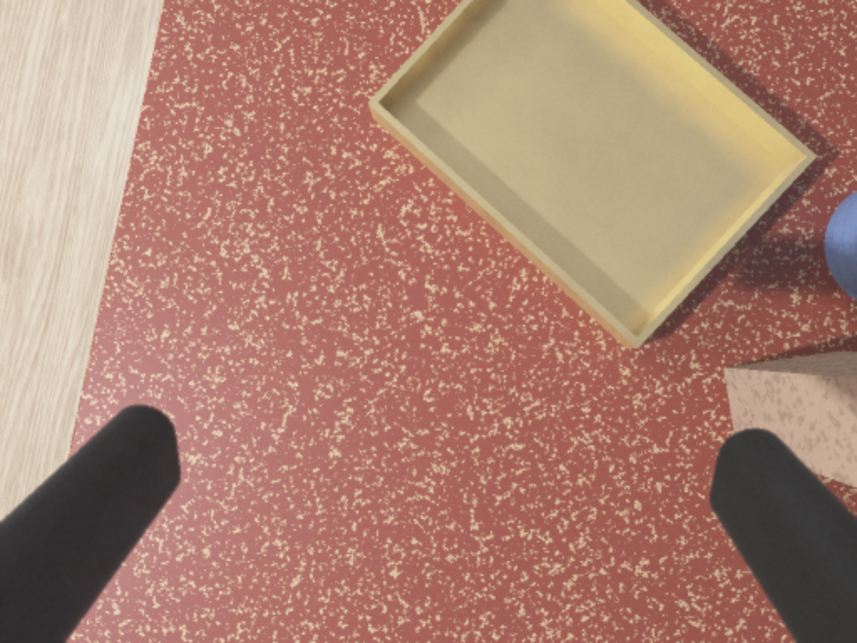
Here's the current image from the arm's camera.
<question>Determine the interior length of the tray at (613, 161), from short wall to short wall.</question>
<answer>6 inches</answer>
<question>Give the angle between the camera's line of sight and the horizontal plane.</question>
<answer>86°</answer>
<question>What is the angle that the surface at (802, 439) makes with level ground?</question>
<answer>90°</answer>
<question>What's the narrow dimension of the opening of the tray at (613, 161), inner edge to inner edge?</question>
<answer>4 inches</answer>
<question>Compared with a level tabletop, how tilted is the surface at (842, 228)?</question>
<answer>85°</answer>
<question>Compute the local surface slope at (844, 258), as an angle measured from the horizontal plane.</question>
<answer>85°</answer>
